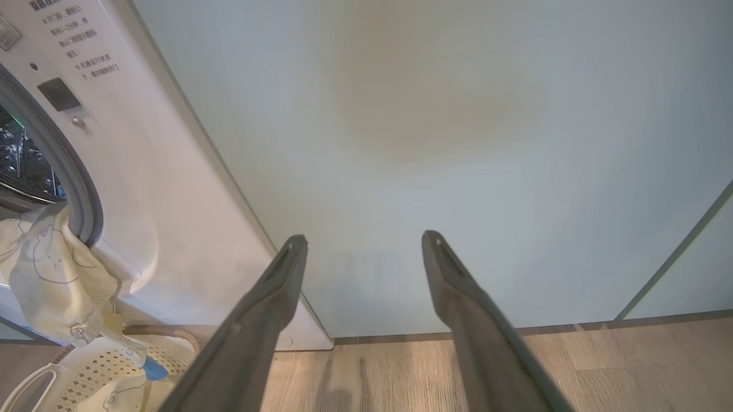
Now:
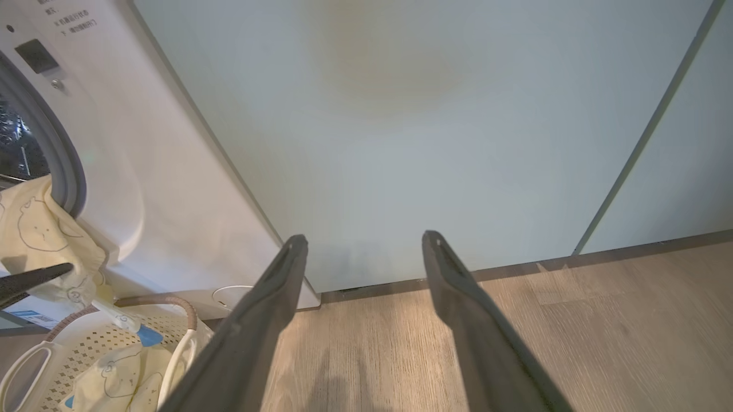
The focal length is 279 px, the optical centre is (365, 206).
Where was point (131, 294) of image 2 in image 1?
[141, 323]
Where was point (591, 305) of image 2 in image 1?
[633, 375]
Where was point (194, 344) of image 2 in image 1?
hidden
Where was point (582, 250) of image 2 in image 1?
[628, 315]
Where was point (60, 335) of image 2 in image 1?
[67, 357]
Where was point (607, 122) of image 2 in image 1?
[674, 190]
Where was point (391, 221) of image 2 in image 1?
[418, 275]
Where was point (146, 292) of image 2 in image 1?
[155, 323]
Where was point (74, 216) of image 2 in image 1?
[89, 246]
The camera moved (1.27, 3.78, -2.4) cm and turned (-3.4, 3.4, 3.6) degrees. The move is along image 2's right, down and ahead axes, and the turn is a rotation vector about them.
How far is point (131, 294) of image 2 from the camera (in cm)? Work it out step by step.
Same point in image 1: (141, 323)
Lens distortion: small
With the camera's turn undone = (141, 323) rotated by (3.4, -3.4, -3.6) degrees = (126, 324)
Disparity in y = 324 − 294 = 30 px
Pixels from centre = 324 − 206 = 118 px
Depth = (focal length × move down − pixels from centre × move ahead) ÷ disparity = (279 × 3.78 − 118 × (-2.4)) ÷ 30 = (1054.62 − (-283.2)) ÷ 30 = 1337.82 ÷ 30 = 44.6 cm
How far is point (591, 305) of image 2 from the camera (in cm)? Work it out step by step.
Same point in image 1: (633, 375)
Lens distortion: too large to triangulate
Depth ≈ 46.3 cm
